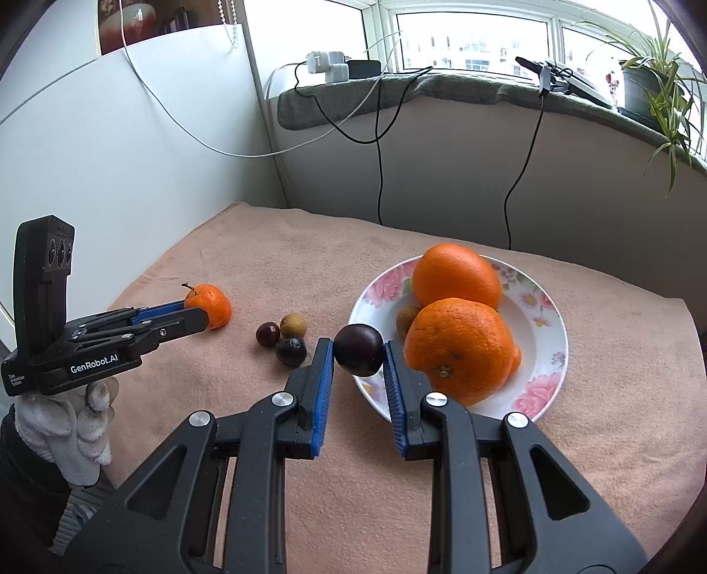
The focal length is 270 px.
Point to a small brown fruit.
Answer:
(405, 318)

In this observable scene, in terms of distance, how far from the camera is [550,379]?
148 mm

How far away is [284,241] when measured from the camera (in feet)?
1.22

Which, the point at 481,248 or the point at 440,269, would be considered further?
the point at 481,248

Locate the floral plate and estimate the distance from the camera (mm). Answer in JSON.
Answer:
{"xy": [541, 349], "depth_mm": 174}

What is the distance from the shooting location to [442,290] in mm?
196

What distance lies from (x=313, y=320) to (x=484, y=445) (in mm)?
215

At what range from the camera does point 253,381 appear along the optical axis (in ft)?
0.71

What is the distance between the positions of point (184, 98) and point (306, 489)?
22.06 inches

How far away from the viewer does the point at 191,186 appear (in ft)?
1.34

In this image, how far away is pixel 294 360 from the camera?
21.7cm

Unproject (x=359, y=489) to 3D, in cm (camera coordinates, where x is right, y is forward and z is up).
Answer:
(0.3, 14.0, -13.9)

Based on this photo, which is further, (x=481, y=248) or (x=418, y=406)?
(x=481, y=248)

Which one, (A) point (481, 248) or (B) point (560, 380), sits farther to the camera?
(A) point (481, 248)

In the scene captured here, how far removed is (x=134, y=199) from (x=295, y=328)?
1.162 feet

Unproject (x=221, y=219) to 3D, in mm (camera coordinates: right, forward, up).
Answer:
(-252, 463, 113)

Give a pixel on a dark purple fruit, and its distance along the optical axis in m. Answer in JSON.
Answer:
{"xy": [358, 349], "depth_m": 0.111}

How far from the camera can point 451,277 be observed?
0.631 ft

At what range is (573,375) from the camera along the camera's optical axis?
0.17m

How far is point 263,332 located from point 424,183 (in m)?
0.35
